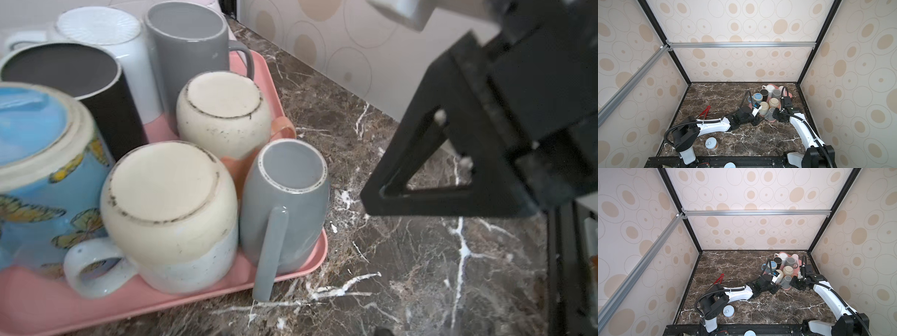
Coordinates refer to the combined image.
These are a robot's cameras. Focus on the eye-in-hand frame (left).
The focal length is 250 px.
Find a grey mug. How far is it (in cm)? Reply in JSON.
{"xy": [284, 210], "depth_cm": 17.3}
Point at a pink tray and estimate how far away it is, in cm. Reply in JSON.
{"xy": [66, 310], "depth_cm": 19.2}
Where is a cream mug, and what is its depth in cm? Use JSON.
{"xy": [171, 210], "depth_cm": 15.4}
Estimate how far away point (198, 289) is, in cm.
21.3
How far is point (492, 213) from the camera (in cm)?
9.7
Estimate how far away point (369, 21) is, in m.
0.442
